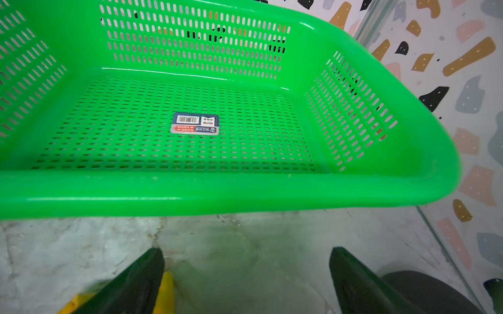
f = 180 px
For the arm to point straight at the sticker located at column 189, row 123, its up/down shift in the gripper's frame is 2.5 centimeters up.
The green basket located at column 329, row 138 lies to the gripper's right.
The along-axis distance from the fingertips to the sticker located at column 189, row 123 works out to 14.5 centimeters.
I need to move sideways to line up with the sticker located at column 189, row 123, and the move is 7.3 centimeters to the left.
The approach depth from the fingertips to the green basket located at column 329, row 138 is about 14.6 centimeters.
